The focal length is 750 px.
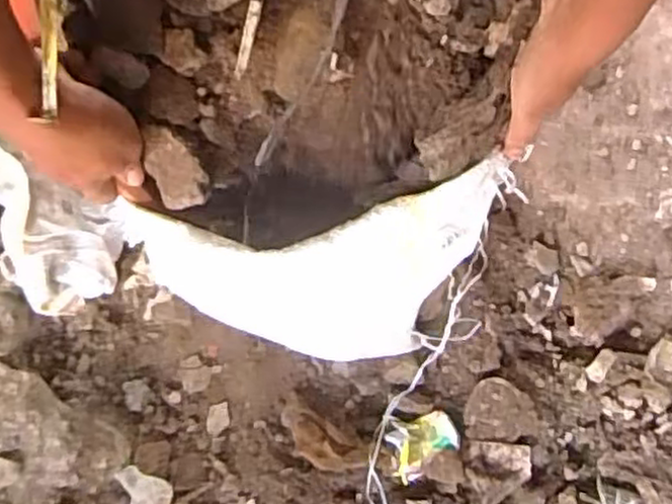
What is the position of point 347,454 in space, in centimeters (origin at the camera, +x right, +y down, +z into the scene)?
(1.5, 25.5, 93.7)

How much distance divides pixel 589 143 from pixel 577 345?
323 mm

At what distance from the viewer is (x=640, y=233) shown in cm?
105.4

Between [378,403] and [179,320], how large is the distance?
11.52 inches

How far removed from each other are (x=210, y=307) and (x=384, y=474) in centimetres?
36.1

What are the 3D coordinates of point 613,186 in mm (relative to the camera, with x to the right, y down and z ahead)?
(408, -96, 1085)

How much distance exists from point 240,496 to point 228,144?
0.546m

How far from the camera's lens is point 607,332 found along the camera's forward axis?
0.979m

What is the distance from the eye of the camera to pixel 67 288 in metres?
0.981

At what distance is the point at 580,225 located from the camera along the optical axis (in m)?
1.063

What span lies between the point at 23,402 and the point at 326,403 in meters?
0.372

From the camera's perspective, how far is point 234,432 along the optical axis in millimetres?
1000

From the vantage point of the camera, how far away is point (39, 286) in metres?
0.958

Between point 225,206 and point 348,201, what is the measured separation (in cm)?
10.6

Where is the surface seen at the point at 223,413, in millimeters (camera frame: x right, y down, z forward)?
(-150, 216, 1008)

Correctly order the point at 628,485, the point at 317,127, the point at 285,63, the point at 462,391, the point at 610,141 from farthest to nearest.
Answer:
the point at 610,141, the point at 462,391, the point at 628,485, the point at 317,127, the point at 285,63

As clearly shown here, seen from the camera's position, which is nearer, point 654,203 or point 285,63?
point 285,63

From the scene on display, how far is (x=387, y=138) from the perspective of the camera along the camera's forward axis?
23.07 inches

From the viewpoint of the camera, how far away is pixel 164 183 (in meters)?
0.554

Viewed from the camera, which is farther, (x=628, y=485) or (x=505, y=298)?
(x=505, y=298)

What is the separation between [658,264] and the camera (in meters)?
1.026

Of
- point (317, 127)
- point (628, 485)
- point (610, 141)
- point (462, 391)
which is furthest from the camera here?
point (610, 141)

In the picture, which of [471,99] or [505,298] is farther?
[505,298]
